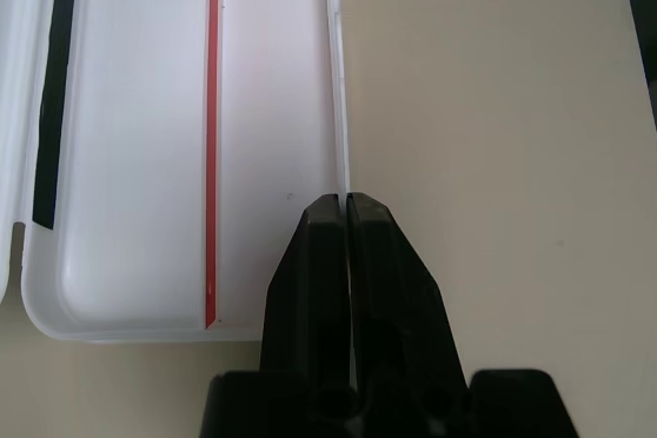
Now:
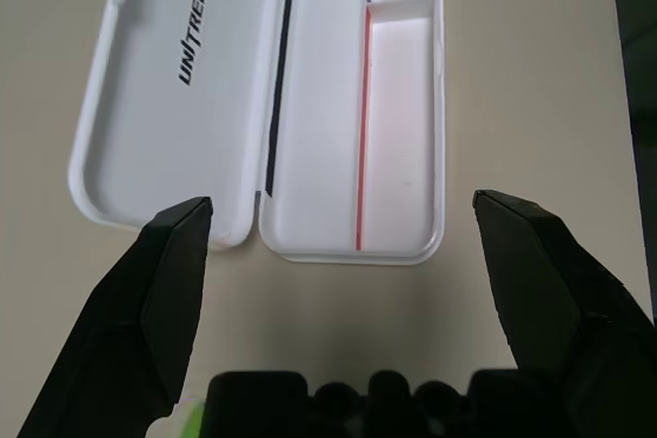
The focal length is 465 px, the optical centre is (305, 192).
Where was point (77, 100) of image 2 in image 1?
out of view
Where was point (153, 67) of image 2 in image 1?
out of view
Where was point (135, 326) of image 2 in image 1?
on the gripper
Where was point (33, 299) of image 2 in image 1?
out of view
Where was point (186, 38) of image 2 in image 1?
out of view
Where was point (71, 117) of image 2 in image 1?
out of view
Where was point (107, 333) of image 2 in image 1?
on the gripper
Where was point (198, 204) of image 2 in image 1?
on the gripper
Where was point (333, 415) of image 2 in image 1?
on the gripper
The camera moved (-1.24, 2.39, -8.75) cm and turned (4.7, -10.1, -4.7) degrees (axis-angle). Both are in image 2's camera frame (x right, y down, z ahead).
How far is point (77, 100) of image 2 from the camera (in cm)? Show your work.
Match in image 1: out of view, so can't triangulate
Depth ≈ 30.7 cm
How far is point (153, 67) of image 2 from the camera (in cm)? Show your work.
Match in image 1: out of view, so can't triangulate
Depth ≈ 20.4 cm
